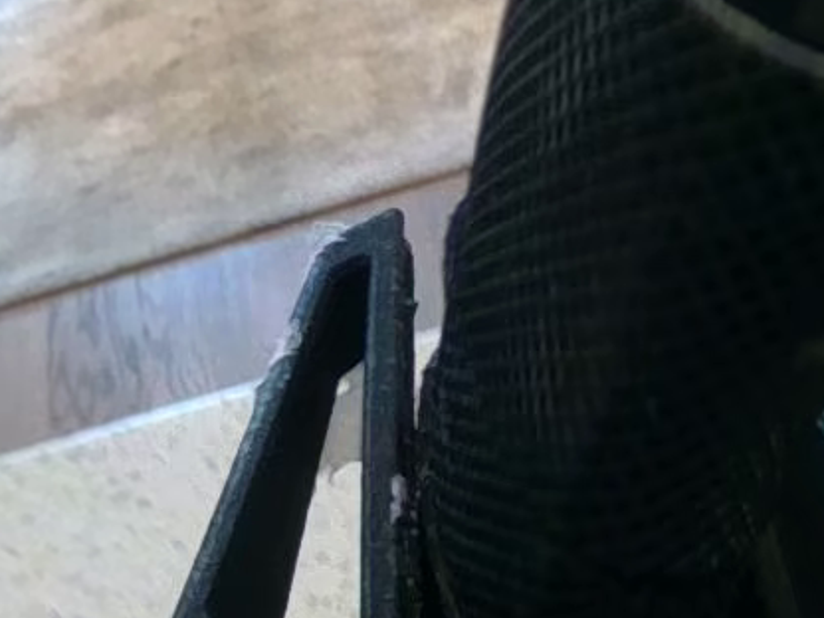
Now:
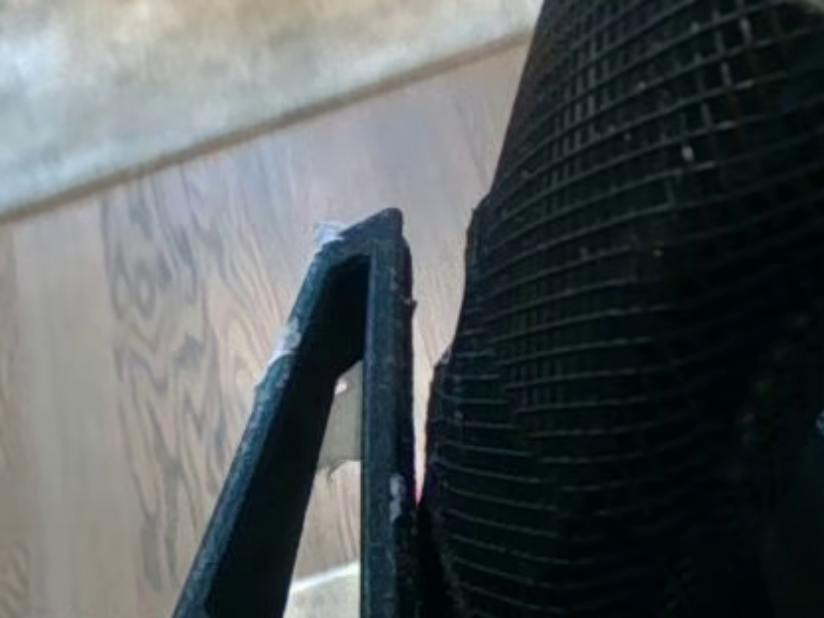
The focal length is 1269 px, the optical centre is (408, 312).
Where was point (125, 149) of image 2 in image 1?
[81, 258]
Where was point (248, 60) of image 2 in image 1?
[216, 175]
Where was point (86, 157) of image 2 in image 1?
[39, 265]
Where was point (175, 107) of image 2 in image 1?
[136, 219]
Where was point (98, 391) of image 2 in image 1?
hidden
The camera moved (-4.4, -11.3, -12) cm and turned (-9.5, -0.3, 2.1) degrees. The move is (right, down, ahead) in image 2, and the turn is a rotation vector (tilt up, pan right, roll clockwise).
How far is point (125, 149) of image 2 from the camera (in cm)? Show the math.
Same point in image 1: (81, 258)
Lens distortion: small
With the camera's turn undone = (81, 258) rotated by (9.5, 0.3, -2.1) degrees = (76, 56)
Parallax in y = 56 - 149 = -93 px
Pixels from centre = 56 - 312 = -256 px
Depth = (focal length * move down - pixels from centre * move ahead) / parallax = (1269 * (-11.3) - (-256) * (-12)) / (-93) = (-14339.7 - 3072) / (-93) = -17411.7 / (-93) = 187.2 cm
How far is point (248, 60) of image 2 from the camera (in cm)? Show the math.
Same point in image 1: (216, 175)
Lens distortion: small
With the camera's turn undone = (216, 175) rotated by (9.5, 0.3, -2.1) degrees = (208, -36)
Parallax in y = -36 - 60 = -96 px
Pixels from centre = -36 - 312 = -348 px
Depth = (focal length * move down - pixels from centre * move ahead) / parallax = (1269 * (-11.3) - (-348) * (-12)) / (-96) = (-14339.7 - 4176) / (-96) = -18515.7 / (-96) = 192.9 cm
